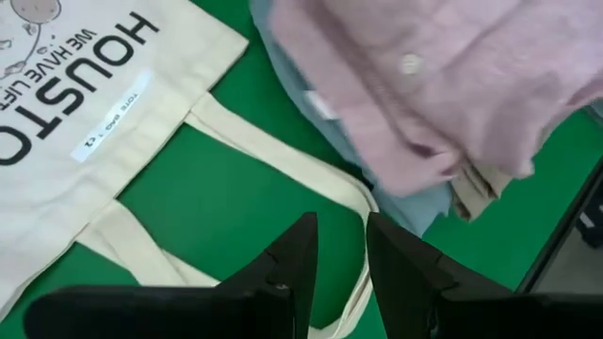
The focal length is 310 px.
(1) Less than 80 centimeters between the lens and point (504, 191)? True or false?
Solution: true
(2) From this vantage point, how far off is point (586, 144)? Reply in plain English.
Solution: The z-distance from the camera to point (586, 144) is 43.5 centimeters.
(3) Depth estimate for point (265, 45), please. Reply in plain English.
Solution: From the lens, point (265, 45) is about 30.4 centimeters away.
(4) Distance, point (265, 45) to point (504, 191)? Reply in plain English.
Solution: The direct distance between point (265, 45) and point (504, 191) works out to 32.3 centimeters.
